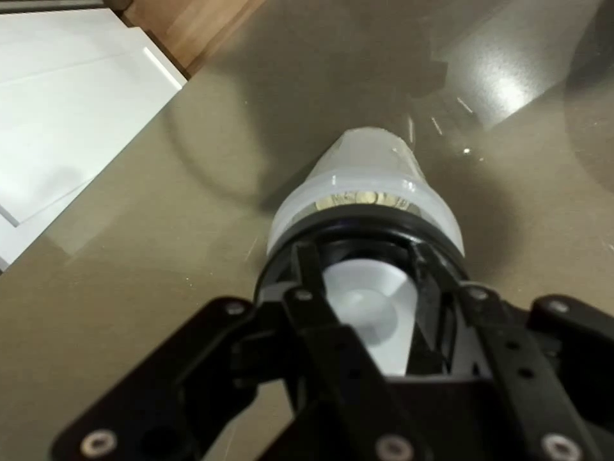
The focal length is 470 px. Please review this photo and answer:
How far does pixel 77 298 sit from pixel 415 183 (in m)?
0.35

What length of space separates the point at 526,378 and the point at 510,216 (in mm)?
273

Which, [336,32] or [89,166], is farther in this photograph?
[89,166]

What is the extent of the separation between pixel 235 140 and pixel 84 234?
0.532ft

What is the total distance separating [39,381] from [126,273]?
0.19 m

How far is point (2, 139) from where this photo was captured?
493 millimetres

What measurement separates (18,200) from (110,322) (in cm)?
16.3

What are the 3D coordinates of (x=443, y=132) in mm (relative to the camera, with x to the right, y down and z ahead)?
(91, -66, 320)

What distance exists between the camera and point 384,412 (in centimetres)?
7.7

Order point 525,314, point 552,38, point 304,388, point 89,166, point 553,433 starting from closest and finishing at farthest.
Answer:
point 553,433 < point 304,388 < point 525,314 < point 552,38 < point 89,166

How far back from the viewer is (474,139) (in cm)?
32.0

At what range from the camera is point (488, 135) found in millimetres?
318

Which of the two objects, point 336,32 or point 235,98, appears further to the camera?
point 235,98

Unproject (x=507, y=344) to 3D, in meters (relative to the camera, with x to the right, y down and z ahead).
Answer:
(0.042, 0.024, 0.100)

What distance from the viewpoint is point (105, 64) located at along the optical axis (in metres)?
0.80

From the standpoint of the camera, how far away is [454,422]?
8.6cm

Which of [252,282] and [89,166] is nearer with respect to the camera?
[252,282]

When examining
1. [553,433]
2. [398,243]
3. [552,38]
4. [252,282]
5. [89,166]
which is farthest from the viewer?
[89,166]

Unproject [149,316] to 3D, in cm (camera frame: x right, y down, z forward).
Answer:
(-14.3, 7.8, 41.9)

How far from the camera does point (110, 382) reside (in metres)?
0.46

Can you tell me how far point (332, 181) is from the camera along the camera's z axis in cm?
21.0

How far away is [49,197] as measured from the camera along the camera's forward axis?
0.50 metres

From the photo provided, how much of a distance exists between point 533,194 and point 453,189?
53 millimetres
